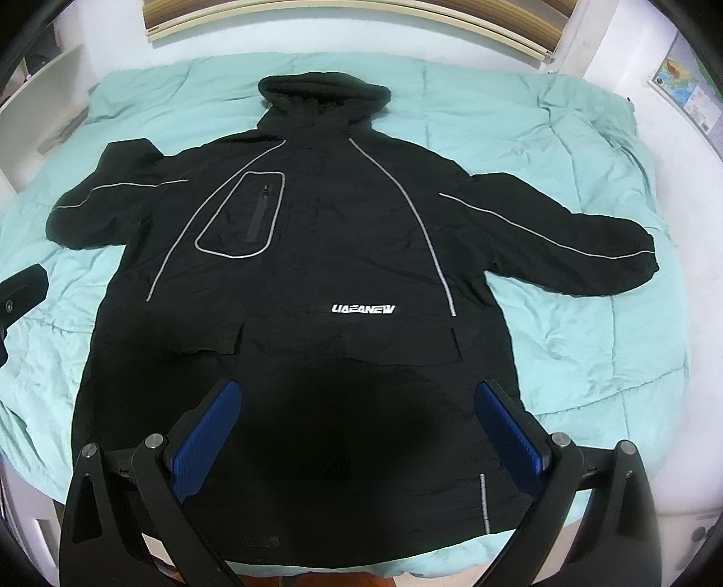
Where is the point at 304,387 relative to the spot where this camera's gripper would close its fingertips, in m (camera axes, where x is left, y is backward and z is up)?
(0.060, -0.146, -0.054)

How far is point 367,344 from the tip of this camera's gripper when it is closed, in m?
0.181

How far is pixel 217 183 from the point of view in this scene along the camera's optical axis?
0.380 m

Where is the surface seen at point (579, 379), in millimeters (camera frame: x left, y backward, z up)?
(-342, -320, -124)

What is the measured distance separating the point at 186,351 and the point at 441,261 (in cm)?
34.0

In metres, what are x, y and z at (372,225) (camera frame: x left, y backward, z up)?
(-0.016, -0.379, 0.105)

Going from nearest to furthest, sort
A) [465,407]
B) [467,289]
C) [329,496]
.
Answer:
[329,496] < [465,407] < [467,289]

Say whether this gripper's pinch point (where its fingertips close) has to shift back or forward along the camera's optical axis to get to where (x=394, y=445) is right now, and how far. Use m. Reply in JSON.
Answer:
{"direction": "forward", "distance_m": 0.117}

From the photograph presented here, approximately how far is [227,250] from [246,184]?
0.431ft

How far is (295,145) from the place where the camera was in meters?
0.436

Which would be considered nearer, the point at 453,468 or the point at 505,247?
the point at 453,468

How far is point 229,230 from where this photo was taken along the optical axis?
0.351m

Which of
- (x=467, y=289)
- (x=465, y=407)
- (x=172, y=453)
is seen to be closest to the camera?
(x=172, y=453)

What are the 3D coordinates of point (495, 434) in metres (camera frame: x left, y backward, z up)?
(-0.050, -0.085, -0.049)

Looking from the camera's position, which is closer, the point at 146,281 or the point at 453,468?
the point at 453,468

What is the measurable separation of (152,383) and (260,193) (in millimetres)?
310

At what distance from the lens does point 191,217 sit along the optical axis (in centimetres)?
34.4

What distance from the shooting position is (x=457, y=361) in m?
0.306

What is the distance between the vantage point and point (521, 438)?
0.068 meters

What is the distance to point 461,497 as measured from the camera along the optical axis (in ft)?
0.709

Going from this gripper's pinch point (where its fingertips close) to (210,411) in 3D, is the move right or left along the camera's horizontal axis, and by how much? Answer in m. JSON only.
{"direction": "left", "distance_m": 0.054}

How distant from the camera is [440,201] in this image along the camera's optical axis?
40.6 cm

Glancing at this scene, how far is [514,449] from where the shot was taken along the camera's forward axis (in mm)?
71

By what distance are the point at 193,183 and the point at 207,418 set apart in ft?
1.416

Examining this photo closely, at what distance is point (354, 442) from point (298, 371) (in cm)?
9.6

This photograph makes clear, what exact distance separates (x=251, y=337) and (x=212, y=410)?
0.219m

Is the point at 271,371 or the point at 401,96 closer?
the point at 271,371
